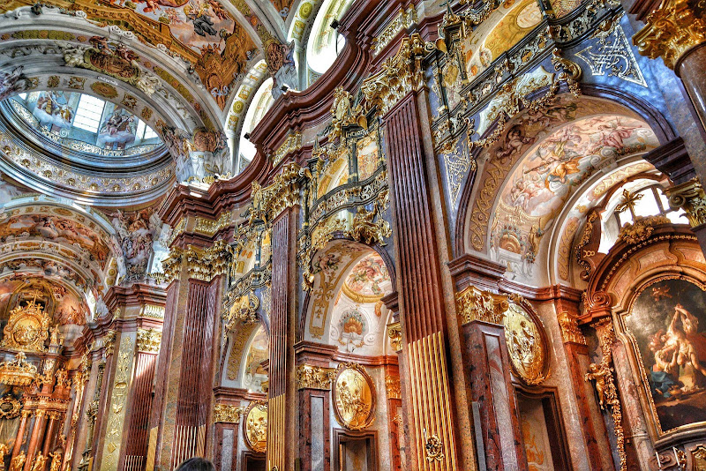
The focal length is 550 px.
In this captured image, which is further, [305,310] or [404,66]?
[305,310]

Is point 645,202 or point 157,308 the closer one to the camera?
point 645,202

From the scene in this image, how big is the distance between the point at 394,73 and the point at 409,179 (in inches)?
74.1

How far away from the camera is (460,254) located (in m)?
6.53

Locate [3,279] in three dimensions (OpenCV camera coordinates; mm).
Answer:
(-15674, 1957, 24625)

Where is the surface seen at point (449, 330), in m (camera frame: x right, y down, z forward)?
(1.11, 1.09, 6.33)

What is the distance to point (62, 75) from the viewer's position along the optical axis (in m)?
15.0

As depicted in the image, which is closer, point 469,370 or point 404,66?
point 469,370

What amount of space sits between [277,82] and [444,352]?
8.32m

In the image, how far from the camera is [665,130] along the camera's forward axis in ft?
15.7

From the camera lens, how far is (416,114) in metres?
7.84

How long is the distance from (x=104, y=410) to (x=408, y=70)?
48.9ft

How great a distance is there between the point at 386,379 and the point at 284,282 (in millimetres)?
2793

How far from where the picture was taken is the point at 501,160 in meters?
6.79

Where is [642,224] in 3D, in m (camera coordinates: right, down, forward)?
(4.01, -0.15, 7.60)

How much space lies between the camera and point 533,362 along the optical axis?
292 inches

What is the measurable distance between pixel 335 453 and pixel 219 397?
3.57m

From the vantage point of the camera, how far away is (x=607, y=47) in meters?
5.62

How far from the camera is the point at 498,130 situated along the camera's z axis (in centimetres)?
648

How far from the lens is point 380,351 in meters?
10.9

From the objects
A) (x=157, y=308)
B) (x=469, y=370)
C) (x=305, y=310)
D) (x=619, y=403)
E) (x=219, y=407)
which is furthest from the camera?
(x=157, y=308)

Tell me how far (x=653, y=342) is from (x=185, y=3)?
1254cm

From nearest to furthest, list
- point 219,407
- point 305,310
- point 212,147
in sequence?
point 305,310, point 219,407, point 212,147
